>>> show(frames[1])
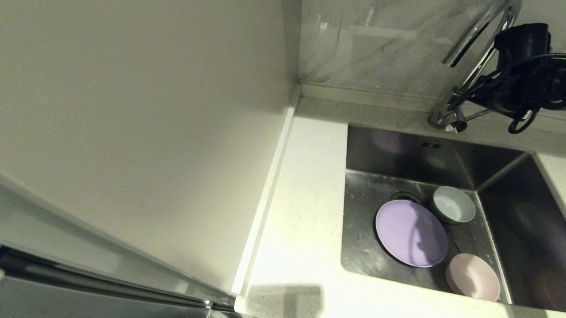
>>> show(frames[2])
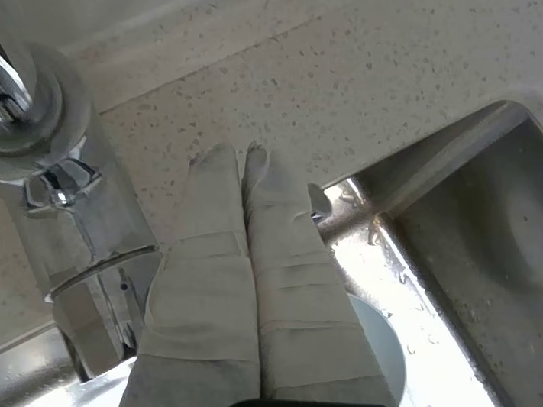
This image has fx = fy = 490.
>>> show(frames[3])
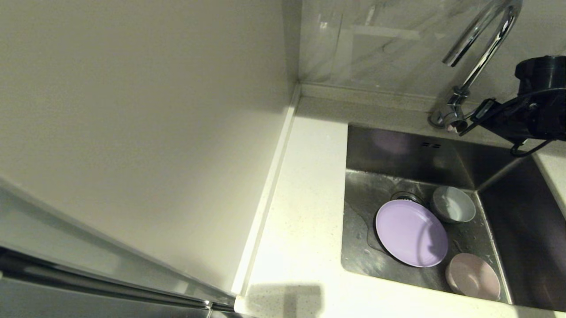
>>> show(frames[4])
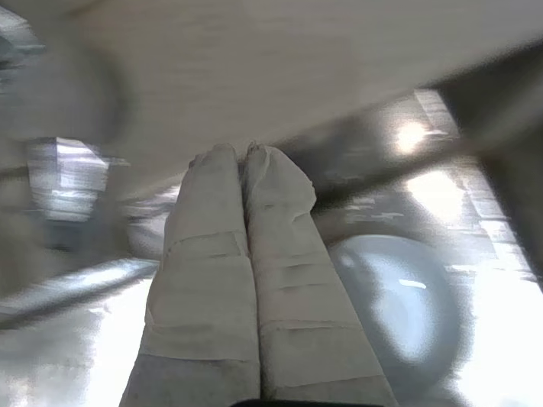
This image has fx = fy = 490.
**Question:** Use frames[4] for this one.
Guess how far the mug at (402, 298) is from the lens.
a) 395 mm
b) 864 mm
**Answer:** a

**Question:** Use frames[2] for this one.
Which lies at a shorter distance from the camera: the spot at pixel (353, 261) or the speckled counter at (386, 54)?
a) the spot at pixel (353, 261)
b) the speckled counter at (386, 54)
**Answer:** b

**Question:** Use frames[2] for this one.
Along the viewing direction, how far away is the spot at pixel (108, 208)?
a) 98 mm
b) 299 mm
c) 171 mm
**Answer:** c

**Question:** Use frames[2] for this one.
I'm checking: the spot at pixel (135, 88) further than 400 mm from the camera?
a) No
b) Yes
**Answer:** a

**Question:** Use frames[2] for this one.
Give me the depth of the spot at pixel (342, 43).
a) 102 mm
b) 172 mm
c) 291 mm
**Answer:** c

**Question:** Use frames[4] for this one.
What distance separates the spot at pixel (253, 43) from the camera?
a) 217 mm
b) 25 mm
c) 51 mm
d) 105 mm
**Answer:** a

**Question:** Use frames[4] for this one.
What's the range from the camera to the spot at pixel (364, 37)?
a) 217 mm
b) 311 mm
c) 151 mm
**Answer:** a

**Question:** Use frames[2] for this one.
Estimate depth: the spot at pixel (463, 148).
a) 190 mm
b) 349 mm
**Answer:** b

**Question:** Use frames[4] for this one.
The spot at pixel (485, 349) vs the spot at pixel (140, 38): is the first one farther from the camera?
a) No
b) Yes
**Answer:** b

